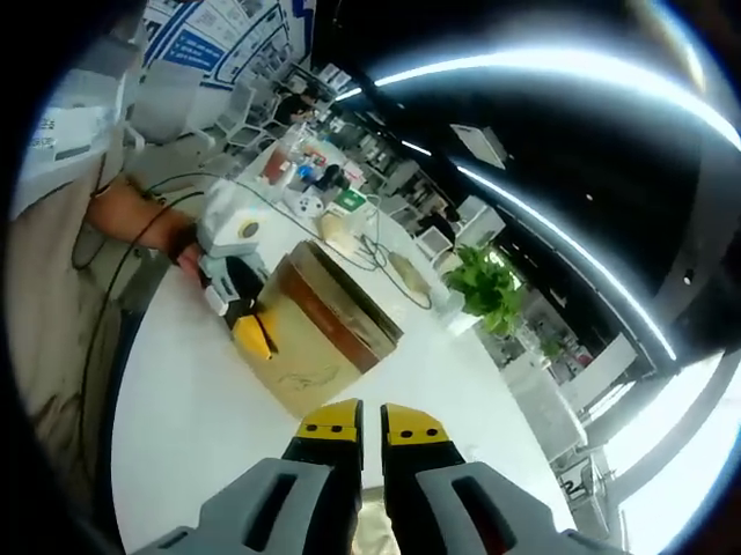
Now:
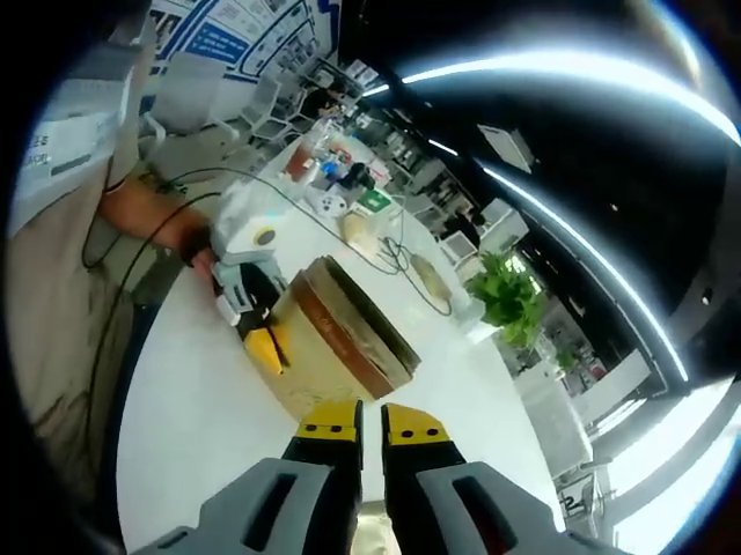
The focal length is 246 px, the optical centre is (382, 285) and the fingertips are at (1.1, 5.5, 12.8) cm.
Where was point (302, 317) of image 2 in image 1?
[288, 301]
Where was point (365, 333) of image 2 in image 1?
[349, 308]
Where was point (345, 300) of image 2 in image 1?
[330, 278]
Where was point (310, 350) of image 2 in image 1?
[297, 334]
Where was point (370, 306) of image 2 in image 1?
[353, 286]
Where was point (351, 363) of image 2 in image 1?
[337, 340]
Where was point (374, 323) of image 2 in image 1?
[358, 299]
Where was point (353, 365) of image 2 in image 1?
[339, 342]
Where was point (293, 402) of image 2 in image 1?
[282, 389]
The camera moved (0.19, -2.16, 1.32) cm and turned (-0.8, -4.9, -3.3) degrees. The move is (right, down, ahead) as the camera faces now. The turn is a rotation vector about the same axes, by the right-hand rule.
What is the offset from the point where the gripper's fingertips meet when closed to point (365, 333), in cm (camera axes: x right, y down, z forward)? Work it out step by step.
Match in image 1: (349, 308)
Lens distortion: small
With the camera's turn undone = (349, 308) rotated by (0.8, 4.9, 3.3) degrees = (369, 303)
Parallax in y = 303 - 333 = -30 px
Pixels from centre = 303 - 285 = 18 px
Depth = (focal length · move down - pixels from centre · move ahead) / parallax = (246 · (-2.16) - 18 · 1.32) / (-30) = (-531.36 - 23.76) / (-30) = -555.12 / (-30) = 18.5 cm
Right of the camera = (x - centre x) · depth / focal length = (365 - 382) · 18.5 / 246 = -1.3 cm
Down from the camera = (y - centre y) · depth / focal length = (333 - 285) · 18.5 / 246 = 3.6 cm
From the fingertips = (right, down, depth) - fingertips = (-1.3, 3.6, 18.5) - (1.1, 5.5, 12.8) = (-2.4, -1.9, 5.7) cm
Would the fingertips close on that exact spot? no
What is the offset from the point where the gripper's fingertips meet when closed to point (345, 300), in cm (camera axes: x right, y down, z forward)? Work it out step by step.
Match in image 1: (330, 278)
Lens distortion: small
With the camera's turn undone = (330, 278) rotated by (0.8, 4.9, 3.3) degrees = (352, 272)
Parallax in y = 272 - 300 = -28 px
Pixels from centre = 272 - 285 = -13 px
Depth = (focal length · move down - pixels from centre · move ahead) / parallax = (246 · (-2.16) - (-13) · 1.32) / (-28) = (-531.36 - (-17.16)) / (-28) = -514.2 / (-28) = 18.4 cm
Right of the camera = (x - centre x) · depth / focal length = (345 - 382) · 18.4 / 246 = -2.8 cm
Down from the camera = (y - centre y) · depth / focal length = (300 - 285) · 18.4 / 246 = 1.1 cm
From the fingertips = (right, down, depth) - fingertips = (-2.8, 1.1, 18.4) - (1.1, 5.5, 12.8) = (-3.9, -4.4, 5.6) cm
Would the fingertips close on that exact spot? no
